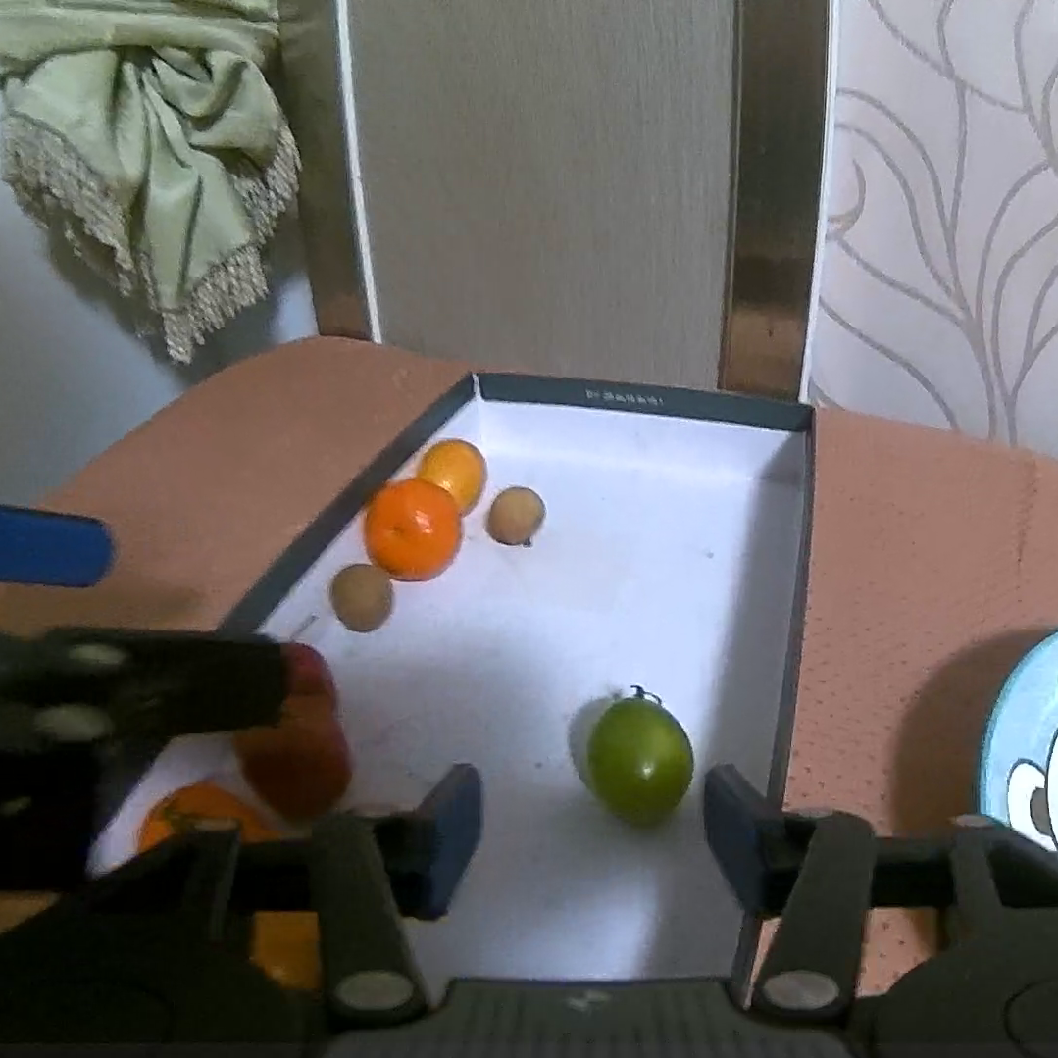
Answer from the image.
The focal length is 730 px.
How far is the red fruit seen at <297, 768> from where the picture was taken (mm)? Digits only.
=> 187
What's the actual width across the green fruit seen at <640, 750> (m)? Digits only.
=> 0.030
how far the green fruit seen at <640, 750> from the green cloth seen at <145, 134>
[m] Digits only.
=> 0.514
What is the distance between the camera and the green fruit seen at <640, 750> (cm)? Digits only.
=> 19.3
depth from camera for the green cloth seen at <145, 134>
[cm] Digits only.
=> 35.6
